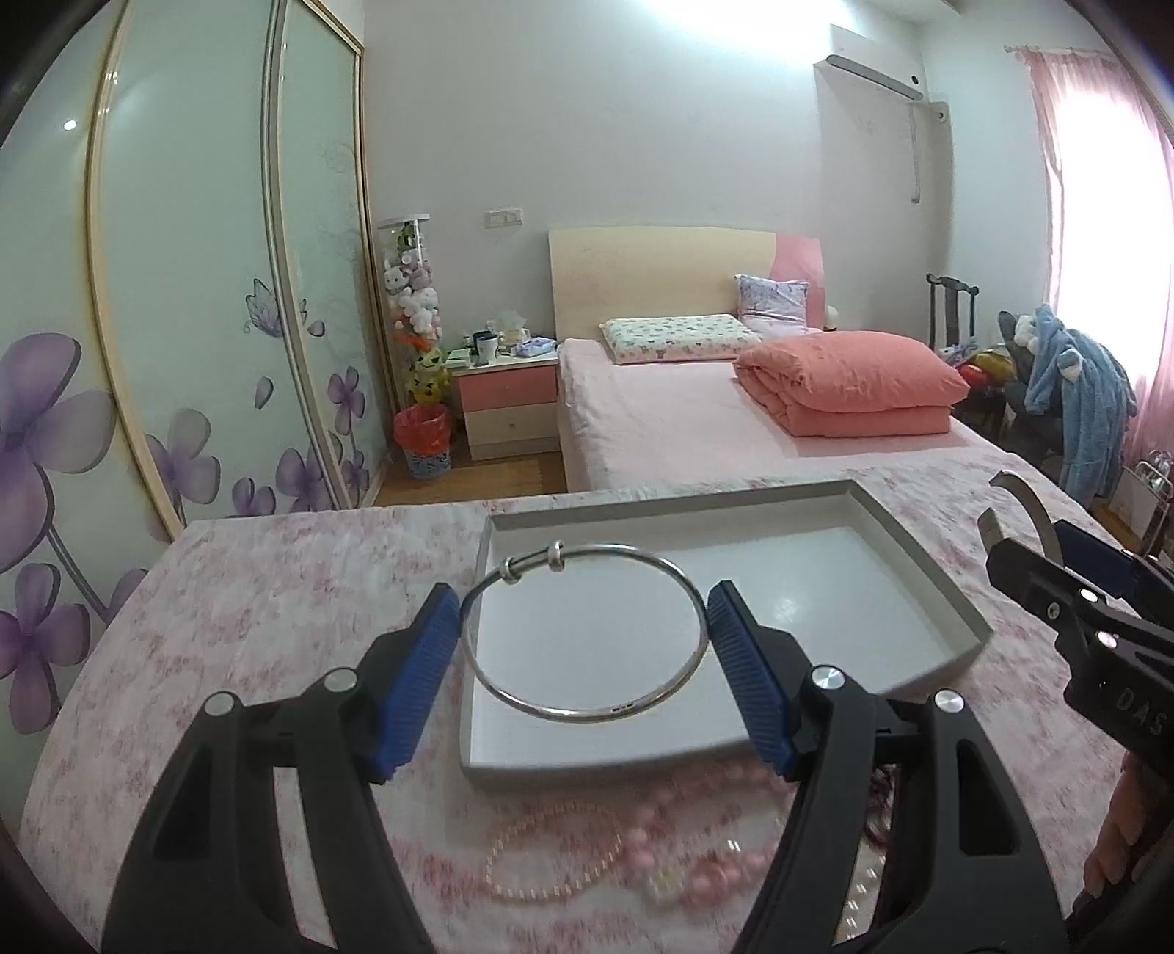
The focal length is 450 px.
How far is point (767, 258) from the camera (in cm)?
201.2
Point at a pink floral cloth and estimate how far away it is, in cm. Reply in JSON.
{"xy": [250, 607], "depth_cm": 29.4}
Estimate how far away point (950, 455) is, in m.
1.028
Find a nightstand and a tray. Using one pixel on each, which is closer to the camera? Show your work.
Nightstand: at (507, 402), depth ~ 195.9 cm
Tray: at (825, 568), depth ~ 31.2 cm
Compare the depths: 31.2 < 195.9
Closer: tray
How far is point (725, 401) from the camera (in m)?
1.419
